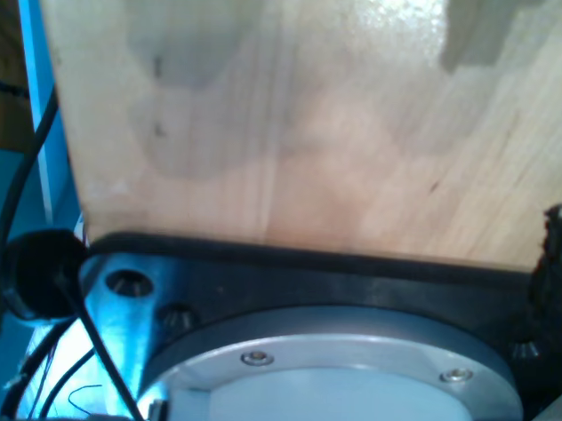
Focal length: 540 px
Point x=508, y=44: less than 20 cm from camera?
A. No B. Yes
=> B.
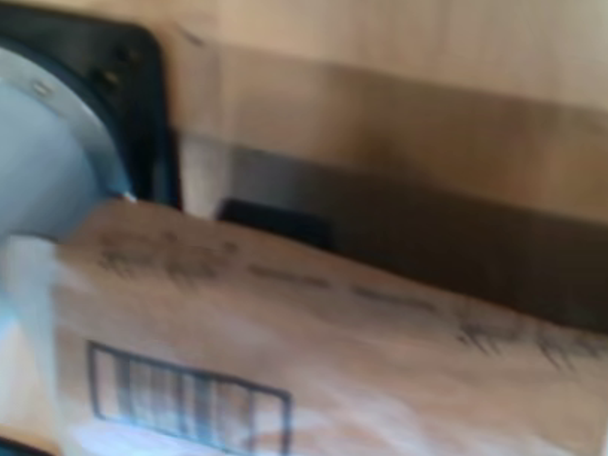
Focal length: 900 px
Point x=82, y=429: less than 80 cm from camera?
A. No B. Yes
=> B.
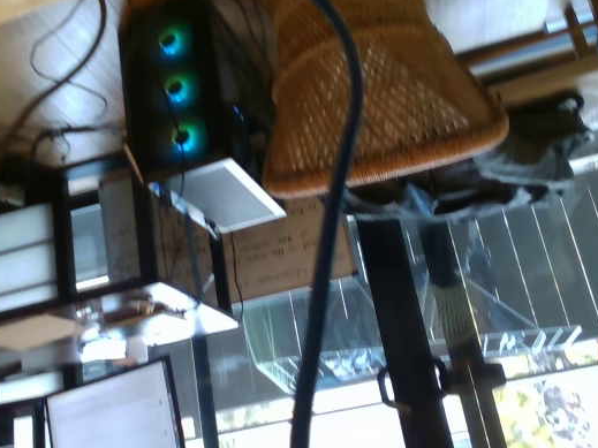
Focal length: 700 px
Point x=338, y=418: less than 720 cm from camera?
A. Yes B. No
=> A.
